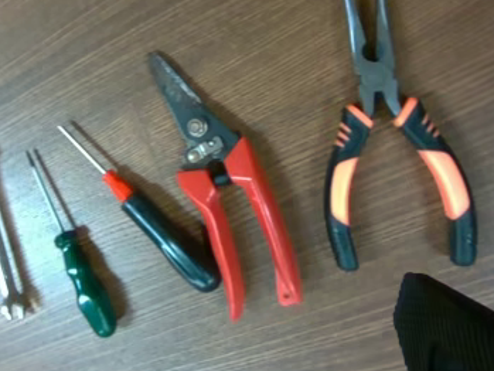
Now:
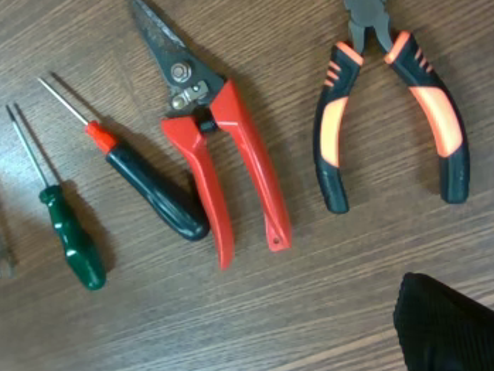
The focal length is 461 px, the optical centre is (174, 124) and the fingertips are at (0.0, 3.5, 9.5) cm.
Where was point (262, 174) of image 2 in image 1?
[273, 228]
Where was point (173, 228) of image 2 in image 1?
[184, 278]
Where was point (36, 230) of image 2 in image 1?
[49, 273]
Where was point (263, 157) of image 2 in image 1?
[275, 212]
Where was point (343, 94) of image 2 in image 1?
[353, 154]
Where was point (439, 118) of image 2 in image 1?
[446, 181]
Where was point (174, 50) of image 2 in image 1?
[191, 105]
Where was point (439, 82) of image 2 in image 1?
[446, 147]
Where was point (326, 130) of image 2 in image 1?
[336, 188]
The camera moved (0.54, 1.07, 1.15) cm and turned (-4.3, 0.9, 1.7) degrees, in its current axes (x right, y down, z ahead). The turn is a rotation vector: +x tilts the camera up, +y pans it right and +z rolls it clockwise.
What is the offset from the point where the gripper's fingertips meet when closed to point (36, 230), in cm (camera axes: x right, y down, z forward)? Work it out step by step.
Match in image 1: (49, 273)
Lens distortion: small
Without the rotation = (49, 273) rotated by (4.3, -0.9, -1.7) degrees = (48, 240)
Shift in x = 48 - 36 = 12 px
Pixels from centre = 48 - 174 = -126 px
Depth = (focal length * move right - pixels from centre * move ahead) / shift = (461 * 0.54 - (-126) * 1.15) / 12 = (248.94 - (-144.9)) / 12 = 393.84 / 12 = 32.8 cm
Right of the camera = (x - centre x) * depth / focal length = (36 - 174) * 32.8 / 461 = -9.8 cm
Down from the camera = (y - centre y) * depth / focal length = (230 - 124) * 32.8 / 461 = 7.5 cm
From the fingertips = (right, down, depth) - fingertips = (-9.8, 7.5, 32.8) - (0.0, 3.5, 9.5) = (-9.8, 4.0, 23.3) cm
If I closed now, would that point be between the fingertips? no
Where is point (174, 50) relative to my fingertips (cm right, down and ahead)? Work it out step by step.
Match in image 1: (191, 105)
Lens distortion: small
Without the rotation = (191, 105) rotated by (4.3, -0.9, -1.7) degrees = (183, 70)
Shift in y = 70 - 50 = 20 px
Pixels from centre = 70 - 124 = -54 px
Depth = (focal length * move down - pixels from centre * move ahead) / shift = (461 * 1.07 - (-54) * 1.15) / 20 = (493.27 - (-62.1)) / 20 = 555.37 / 20 = 27.8 cm
Right of the camera = (x - centre x) * depth / focal length = (174 - 174) * 27.8 / 461 = 0.0 cm
Down from the camera = (y - centre y) * depth / focal length = (50 - 124) * 27.8 / 461 = -4.5 cm
From the fingertips = (right, down, depth) - fingertips = (0.0, -4.5, 27.8) - (0.0, 3.5, 9.5) = (0.0, -8.0, 18.3) cm
If I closed now, would that point be between the fingertips? no
